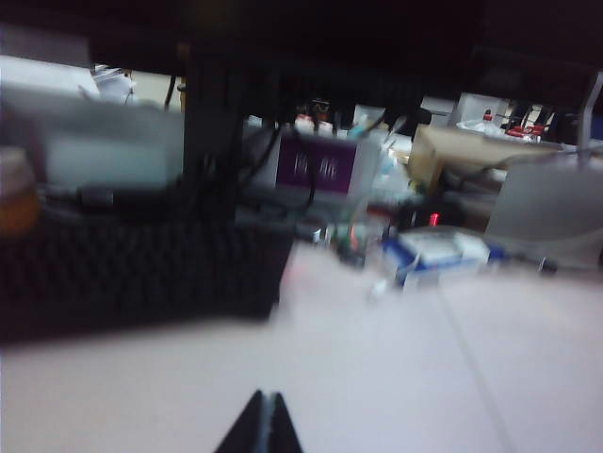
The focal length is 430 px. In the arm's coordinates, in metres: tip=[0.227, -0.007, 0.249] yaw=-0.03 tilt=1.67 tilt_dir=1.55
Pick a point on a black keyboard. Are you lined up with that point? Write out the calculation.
Black keyboard: pixel (70, 278)
Where the gripper would land if lowered straight down: below the picture
Offset right in the picture ≈ -0.219 m
Offset up in the picture ≈ 0.306 m
Picture right, in the arm's axes = (cos(yaw), sin(yaw)) = (cos(-0.03), sin(-0.03)) = (1.000, -0.030)
Picture up, in the arm's axes = (-sin(yaw), cos(yaw)) = (0.030, 1.000)
Move = offset right × picture right + offset up × picture up = -0.219 × (1.000, -0.030) + 0.306 × (0.030, 1.000) = (-0.210, 0.313) m
New position = tip + move = (0.227, -0.007) + (-0.210, 0.313) = (0.017, 0.306) m
Distance to move = √((-0.210)² + 0.313²) = 0.377 m
Lined up (within 0.02 m)? 0.377 ≥ 0.02, so no
